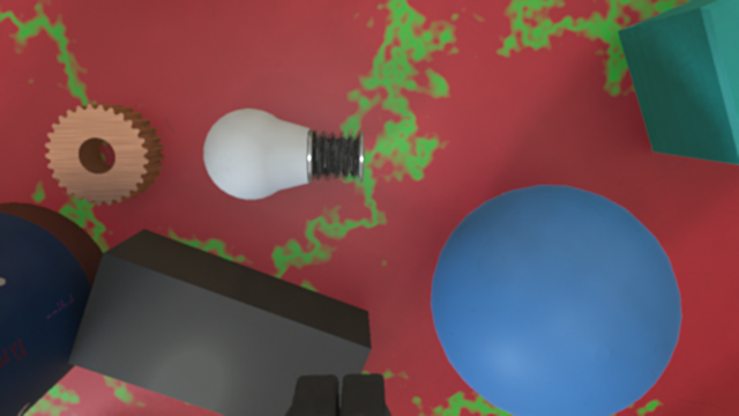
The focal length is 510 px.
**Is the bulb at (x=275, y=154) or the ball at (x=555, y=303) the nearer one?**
Closer: the ball

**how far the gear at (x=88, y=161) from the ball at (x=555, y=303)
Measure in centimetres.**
Just about 14 cm.

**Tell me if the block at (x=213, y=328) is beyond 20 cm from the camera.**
no

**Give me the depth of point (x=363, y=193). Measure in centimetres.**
18 cm, roughly.

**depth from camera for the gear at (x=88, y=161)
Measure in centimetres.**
Somewhere near 16 cm.

